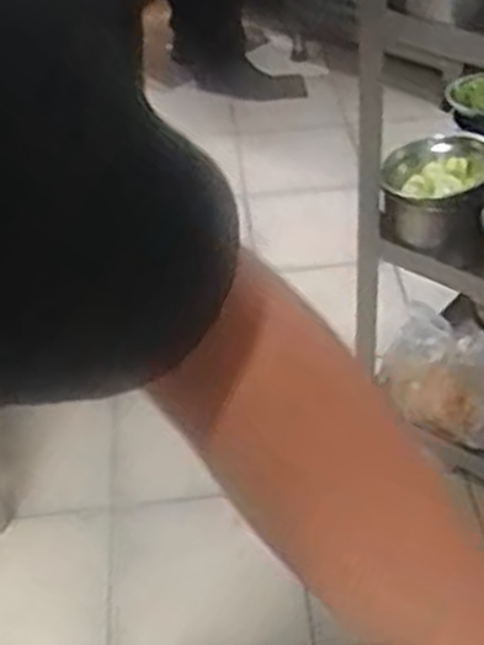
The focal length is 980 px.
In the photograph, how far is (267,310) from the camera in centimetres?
36.0

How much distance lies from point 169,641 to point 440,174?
81.5cm

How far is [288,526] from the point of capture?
36.6cm

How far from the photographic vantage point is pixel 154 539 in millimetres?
1646

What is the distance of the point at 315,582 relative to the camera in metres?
0.368

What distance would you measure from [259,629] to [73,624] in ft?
0.945

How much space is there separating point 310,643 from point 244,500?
117.9 centimetres

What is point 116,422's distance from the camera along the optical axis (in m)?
1.751

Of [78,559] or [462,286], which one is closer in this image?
[462,286]

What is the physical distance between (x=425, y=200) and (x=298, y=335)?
3.351ft

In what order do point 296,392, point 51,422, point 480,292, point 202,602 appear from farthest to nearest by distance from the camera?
point 51,422 → point 202,602 → point 480,292 → point 296,392

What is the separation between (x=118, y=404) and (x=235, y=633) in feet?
1.529

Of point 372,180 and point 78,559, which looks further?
point 78,559

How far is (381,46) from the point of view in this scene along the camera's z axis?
1.292 m

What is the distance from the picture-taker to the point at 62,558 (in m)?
1.614

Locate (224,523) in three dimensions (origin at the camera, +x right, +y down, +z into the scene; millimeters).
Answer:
(-27, 330, 1633)

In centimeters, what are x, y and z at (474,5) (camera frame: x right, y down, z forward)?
(28.2, -38.4, 115.6)

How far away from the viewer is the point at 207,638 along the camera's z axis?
152.1 centimetres

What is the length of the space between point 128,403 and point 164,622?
0.382 m

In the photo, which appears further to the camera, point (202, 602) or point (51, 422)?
point (51, 422)

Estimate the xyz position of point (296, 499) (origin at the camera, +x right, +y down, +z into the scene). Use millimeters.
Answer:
(20, 64, 361)

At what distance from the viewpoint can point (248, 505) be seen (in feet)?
1.227

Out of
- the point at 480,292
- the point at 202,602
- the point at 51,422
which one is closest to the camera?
the point at 480,292
